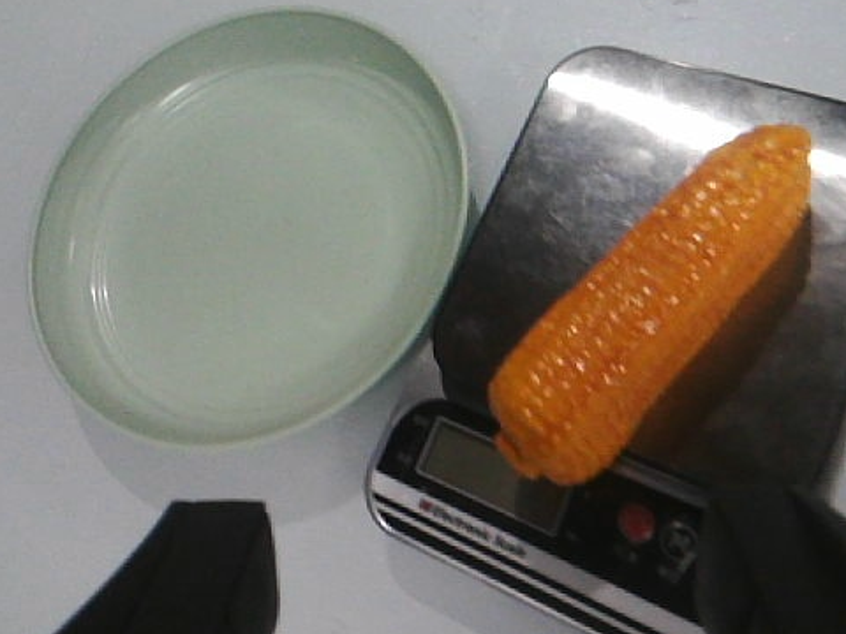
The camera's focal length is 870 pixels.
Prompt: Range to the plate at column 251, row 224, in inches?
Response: Looks like 15.0 in.

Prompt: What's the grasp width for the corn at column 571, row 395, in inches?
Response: I'd estimate 1.6 in.

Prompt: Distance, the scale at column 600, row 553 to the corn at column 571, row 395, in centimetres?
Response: Looks like 6.7 cm.

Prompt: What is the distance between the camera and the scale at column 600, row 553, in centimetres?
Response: The depth is 28.6 cm.

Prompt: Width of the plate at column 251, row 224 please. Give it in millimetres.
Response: I'd say 194 mm.

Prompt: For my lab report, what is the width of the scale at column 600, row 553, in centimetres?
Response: I'd estimate 13.8 cm.

